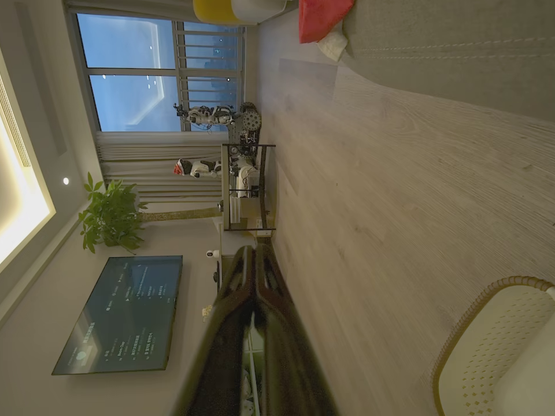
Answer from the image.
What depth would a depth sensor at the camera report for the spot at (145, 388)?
~6.1 feet
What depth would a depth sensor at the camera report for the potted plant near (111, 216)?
~11.0 feet
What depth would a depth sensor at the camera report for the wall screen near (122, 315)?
~7.5 feet
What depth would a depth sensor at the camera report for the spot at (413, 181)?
~2.5 feet
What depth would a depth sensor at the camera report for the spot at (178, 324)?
~7.4 feet
